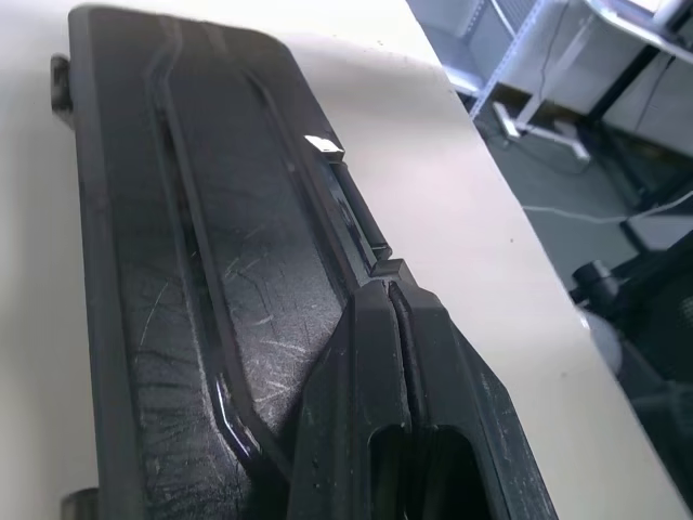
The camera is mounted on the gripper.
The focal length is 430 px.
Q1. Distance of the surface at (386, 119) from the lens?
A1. 9.0 inches

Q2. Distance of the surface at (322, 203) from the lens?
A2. 4.8 inches

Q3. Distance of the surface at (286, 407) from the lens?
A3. 3.3 inches

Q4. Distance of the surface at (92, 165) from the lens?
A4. 4.2 inches

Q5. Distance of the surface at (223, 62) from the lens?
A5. 5.9 inches

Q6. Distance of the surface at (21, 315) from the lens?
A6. 4.0 inches

